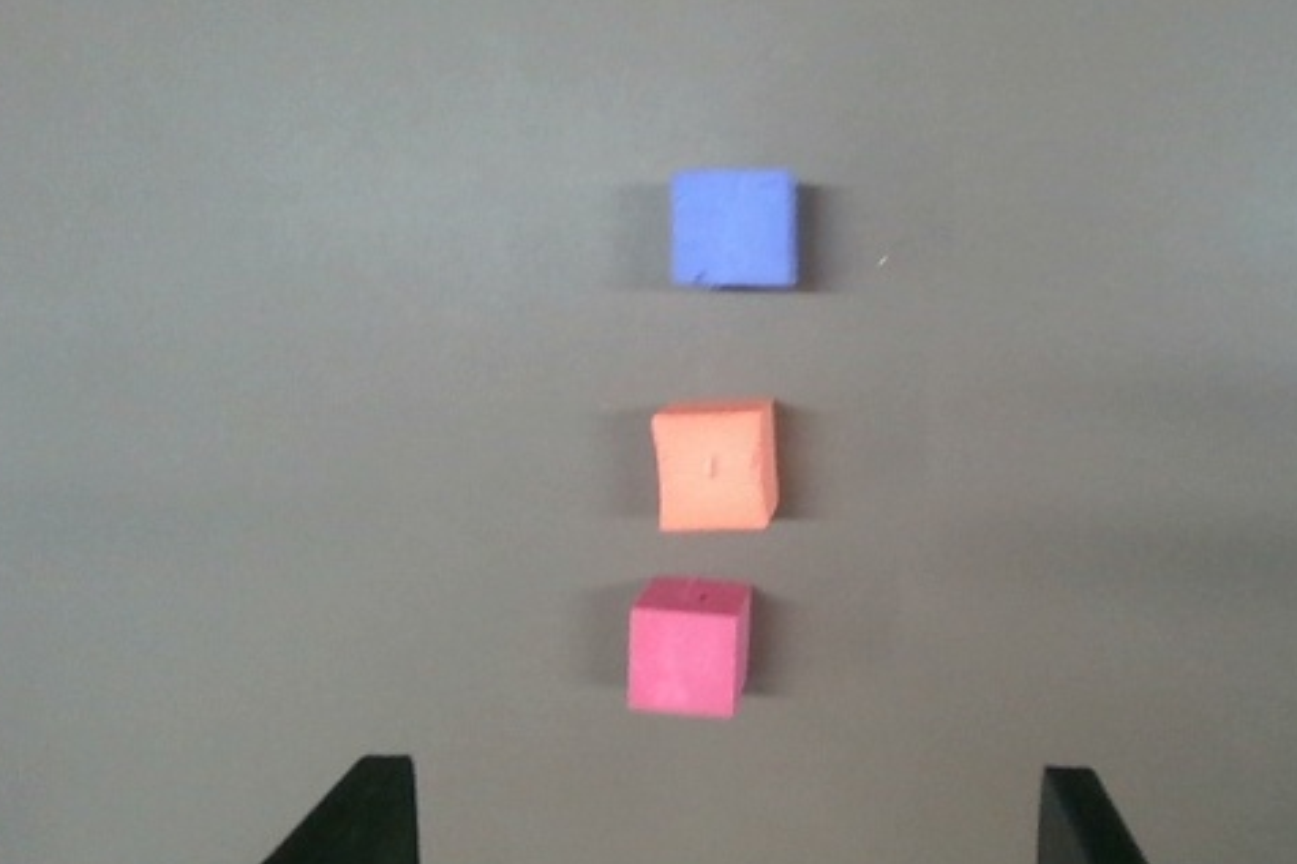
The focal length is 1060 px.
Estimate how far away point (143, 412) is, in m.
0.649
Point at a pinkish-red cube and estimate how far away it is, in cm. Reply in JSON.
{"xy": [688, 620], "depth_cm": 58.2}
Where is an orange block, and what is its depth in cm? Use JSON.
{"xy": [712, 442], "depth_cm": 57.4}
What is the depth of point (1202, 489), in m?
0.607
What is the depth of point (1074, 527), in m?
0.616
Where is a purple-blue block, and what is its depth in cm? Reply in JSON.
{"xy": [737, 216], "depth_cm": 54.7}
